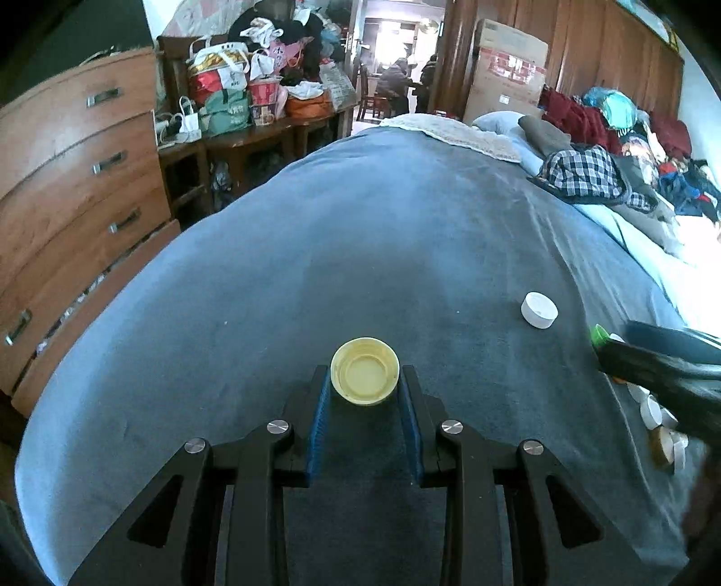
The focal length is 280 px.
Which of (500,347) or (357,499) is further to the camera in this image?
(500,347)

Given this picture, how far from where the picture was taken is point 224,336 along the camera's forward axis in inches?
5.36

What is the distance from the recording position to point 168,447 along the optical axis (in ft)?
0.29

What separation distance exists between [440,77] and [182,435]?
6.635 feet

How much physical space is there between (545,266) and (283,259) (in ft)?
0.82

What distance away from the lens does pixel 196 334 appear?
13.3cm

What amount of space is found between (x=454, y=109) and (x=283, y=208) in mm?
1648

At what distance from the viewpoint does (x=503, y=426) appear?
0.391 feet

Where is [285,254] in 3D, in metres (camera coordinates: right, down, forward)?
(-0.054, -0.036, 0.191)

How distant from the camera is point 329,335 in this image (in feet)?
0.48

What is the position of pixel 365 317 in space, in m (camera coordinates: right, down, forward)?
(0.003, 0.008, 0.160)

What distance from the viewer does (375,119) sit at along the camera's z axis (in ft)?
10.38

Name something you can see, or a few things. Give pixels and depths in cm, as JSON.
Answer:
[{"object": "blanket", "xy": [360, 235], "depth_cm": 22.0}, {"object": "yellow cap", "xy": [365, 377], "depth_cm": 11.3}]

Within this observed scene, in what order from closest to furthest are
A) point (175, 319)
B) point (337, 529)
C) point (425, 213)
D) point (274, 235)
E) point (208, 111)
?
point (337, 529) → point (175, 319) → point (274, 235) → point (425, 213) → point (208, 111)

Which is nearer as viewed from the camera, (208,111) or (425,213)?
(425,213)

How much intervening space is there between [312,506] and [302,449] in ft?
0.14

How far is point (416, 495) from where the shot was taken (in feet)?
0.31

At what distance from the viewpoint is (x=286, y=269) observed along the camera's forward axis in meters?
0.18
